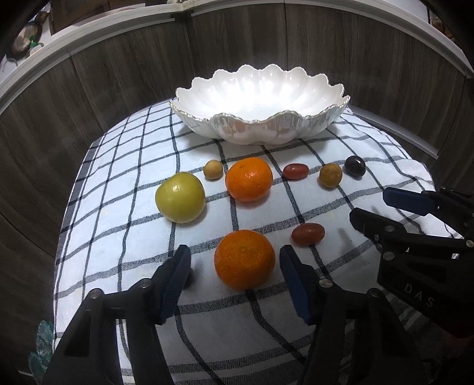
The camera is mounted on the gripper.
Operator: I need to know whether the green apple is narrow enough for fingers that open to 30 mm. Is it? Yes or no?
Robot: no
Operator: To bring the white scalloped bowl at <270, 104> over to the checked cloth at <222, 334>, does the robot need to move it down or up in the image?
Robot: down
Operator: Which way along the image's horizontal axis does the white scalloped bowl at <270, 104> need to go to meet the green apple? Reply with left or right.
Robot: left
Operator: Moving the white scalloped bowl at <270, 104> so it sits at the green apple: farther from the camera, or closer to the camera?
Robot: closer
Operator: On screen, relative to the checked cloth at <222, 334>, is the green apple up or down?
Robot: up
Operator: Does moving the white scalloped bowl at <270, 104> to where the checked cloth at <222, 334> is mean moving it farther from the camera or closer to the camera?
Robot: closer
